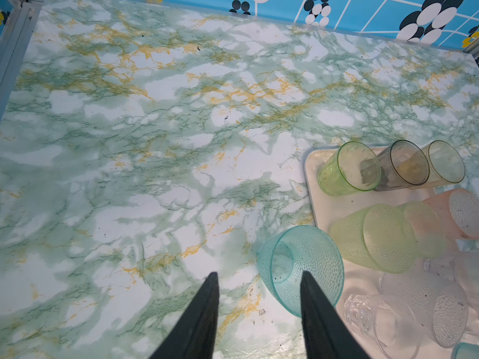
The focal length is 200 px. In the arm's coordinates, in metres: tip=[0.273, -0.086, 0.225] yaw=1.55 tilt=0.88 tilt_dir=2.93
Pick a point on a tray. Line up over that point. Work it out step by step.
Tray: at (331, 208)
Going straight down, the gripper lands at: (223, 265)
Offset right in the picture ≈ 0.180 m
Offset up in the picture ≈ 0.082 m
Picture right, in the arm's axes = (cos(yaw), sin(yaw)) = (cos(1.55), sin(1.55)) = (0.021, 1.000)
Picture up, in the arm's axes = (-sin(yaw), cos(yaw)) = (-1.000, 0.021)
Move = offset right × picture right + offset up × picture up = 0.180 × (0.021, 1.000) + 0.082 × (-1.000, 0.021) = (-0.078, 0.182) m
New position = tip + move = (0.273, -0.086) + (-0.078, 0.182) = (0.195, 0.096) m
Distance to move = √((-0.078)² + 0.182²) = 0.198 m
Lined up to begin with (within 0.02 m)? 0.198 ≥ 0.02, so no
